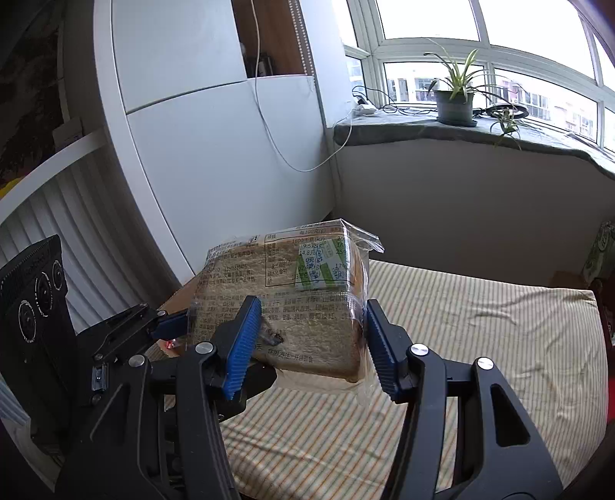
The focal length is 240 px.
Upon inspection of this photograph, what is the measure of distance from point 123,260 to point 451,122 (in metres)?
0.98

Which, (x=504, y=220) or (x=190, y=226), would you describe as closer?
(x=190, y=226)

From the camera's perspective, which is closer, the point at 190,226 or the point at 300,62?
the point at 190,226

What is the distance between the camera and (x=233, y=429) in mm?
220

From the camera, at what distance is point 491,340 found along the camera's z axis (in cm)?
24.3

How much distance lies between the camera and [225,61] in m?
0.39

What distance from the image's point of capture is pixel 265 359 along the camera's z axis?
9.9cm

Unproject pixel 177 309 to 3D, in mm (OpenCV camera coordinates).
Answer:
(-236, 118, 366)

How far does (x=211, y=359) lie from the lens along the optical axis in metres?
0.07

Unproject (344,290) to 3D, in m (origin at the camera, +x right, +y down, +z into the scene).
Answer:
(0.016, 0.021, 0.101)

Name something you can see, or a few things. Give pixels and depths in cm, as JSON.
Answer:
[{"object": "striped bed cover", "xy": [481, 346], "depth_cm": 24.3}, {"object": "bread pack", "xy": [285, 304], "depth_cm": 10.8}, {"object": "white cabinet", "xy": [215, 154], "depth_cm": 44.8}]

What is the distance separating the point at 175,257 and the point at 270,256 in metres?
0.36

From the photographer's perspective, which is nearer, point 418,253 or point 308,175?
point 308,175

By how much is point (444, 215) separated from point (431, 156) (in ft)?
0.66

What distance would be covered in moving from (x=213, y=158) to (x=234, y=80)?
196 millimetres

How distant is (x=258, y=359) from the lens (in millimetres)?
101

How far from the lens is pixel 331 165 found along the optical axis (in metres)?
0.84

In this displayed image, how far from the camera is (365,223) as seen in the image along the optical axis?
0.90m
